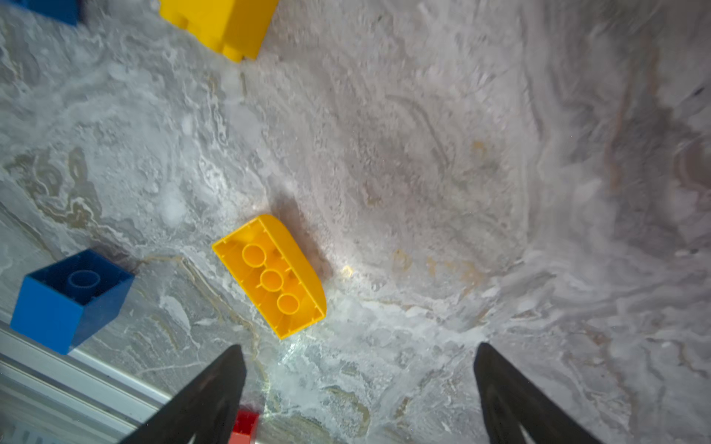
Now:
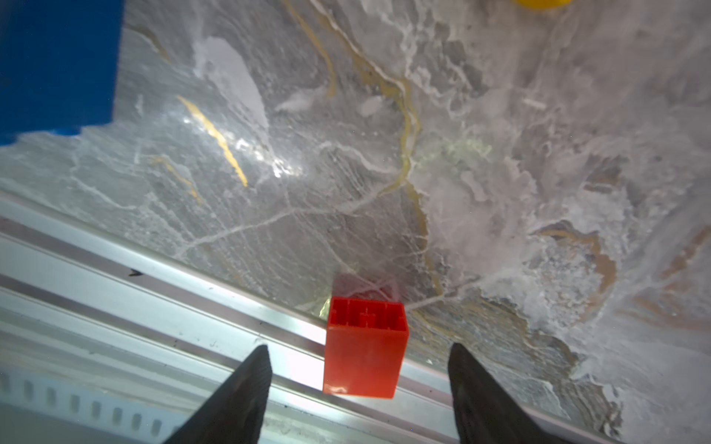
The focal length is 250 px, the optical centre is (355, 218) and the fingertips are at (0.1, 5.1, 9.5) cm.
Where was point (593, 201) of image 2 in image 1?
[348, 378]
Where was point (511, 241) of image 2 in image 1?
[312, 390]
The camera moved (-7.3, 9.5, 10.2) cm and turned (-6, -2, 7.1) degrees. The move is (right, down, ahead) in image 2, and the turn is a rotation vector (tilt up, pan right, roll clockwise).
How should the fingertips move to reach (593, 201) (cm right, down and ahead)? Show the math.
In image 1: (348, 378)
Lens distortion: small
Corrected for the turn = (348, 378) rotated by (6, 2, -7.1) degrees = (374, 343)
Parallax in x = 374 - 593 = -219 px
Pixels from centre = 374 - 355 = 19 px
Depth = (focal length · move right - pixels from centre · move ahead) / parallax = (250 · (-7.3) - 19 · 10.2) / (-219) = (-1825 - 193.8) / (-219) = -2018.8 / (-219) = 9.2 cm
Right of the camera = (x - centre x) · depth / focal length = (593 - 355) · 9.2 / 250 = 8.8 cm
Down from the camera = (y - centre y) · depth / focal length = (201 - 218) · 9.2 / 250 = -0.6 cm
Offset = (right, down, depth) - fingertips = (8.8, -0.6, 9.2) - (0.1, 5.1, 9.5) = (8.7, -5.7, -0.3) cm
Between the fingers? no
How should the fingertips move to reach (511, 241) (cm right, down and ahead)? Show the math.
In image 1: (312, 390)
Lens distortion: small
Corrected for the turn = (312, 390) rotated by (6, 2, -7.1) degrees = (342, 357)
Parallax in x = 342 - 511 = -169 px
Pixels from centre = 342 - 355 = -13 px
Depth = (focal length · move right - pixels from centre · move ahead) / parallax = (250 · (-7.3) - (-13) · 10.2) / (-169) = (-1825 - (-132.6)) / (-169) = -1692.4 / (-169) = 10.0 cm
Right of the camera = (x - centre x) · depth / focal length = (511 - 355) · 10.0 / 250 = 6.2 cm
Down from the camera = (y - centre y) · depth / focal length = (241 - 218) · 10.0 / 250 = 0.9 cm
Offset = (right, down, depth) - fingertips = (6.2, 0.9, 10.0) - (0.1, 5.1, 9.5) = (6.1, -4.2, 0.5) cm
Between the fingers? no
